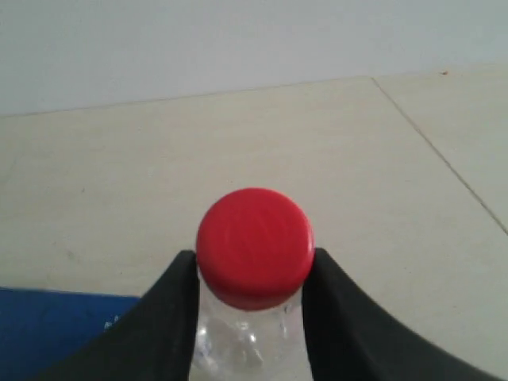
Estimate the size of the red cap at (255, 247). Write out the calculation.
Real size: about 3.2 cm
Endpoints: (255, 188), (255, 309)
Apparent size = 309 - 188 = 121 px
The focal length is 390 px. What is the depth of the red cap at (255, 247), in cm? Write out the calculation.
Distance from the camera = focal length * real size / apparent size = 390 * 3.2 / 121 = 10.3 cm
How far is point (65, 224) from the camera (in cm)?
36.8
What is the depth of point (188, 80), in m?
0.509
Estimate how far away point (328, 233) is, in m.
0.378
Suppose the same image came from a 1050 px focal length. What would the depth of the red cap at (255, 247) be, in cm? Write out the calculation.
Distance from the camera = focal length * real size / apparent size = 1050 * 3.2 / 121 = 27.8 cm
